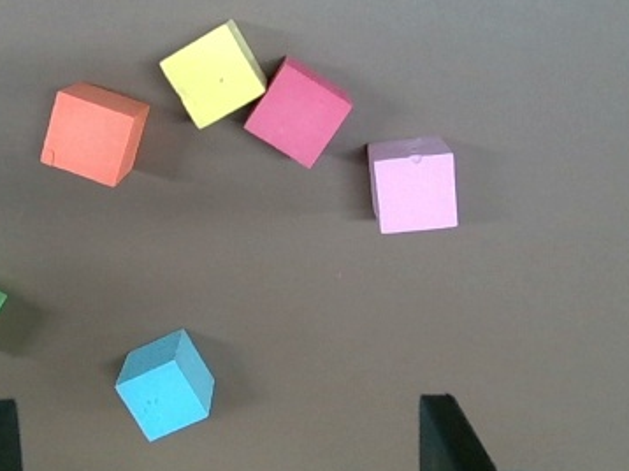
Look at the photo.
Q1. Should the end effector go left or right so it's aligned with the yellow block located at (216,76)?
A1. left

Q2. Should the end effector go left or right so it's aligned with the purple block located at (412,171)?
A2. right

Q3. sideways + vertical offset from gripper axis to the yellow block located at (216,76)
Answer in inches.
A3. left by 0.9 in / up by 3.1 in

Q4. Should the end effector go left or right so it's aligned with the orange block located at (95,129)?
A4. left

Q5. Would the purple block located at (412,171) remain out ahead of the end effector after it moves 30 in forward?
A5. no

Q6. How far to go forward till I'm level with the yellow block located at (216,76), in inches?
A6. about 13.8 in

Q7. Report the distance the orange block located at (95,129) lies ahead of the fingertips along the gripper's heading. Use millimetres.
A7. about 363 mm

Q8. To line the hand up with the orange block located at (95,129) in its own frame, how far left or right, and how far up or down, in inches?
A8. left by 4.5 in / up by 1.6 in

